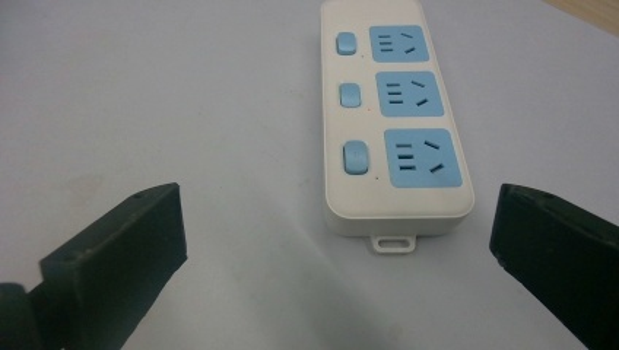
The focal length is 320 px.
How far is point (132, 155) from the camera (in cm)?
19.9
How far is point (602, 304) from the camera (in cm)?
6.4
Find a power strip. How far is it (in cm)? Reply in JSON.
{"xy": [394, 123], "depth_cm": 16.8}
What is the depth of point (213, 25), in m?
0.259
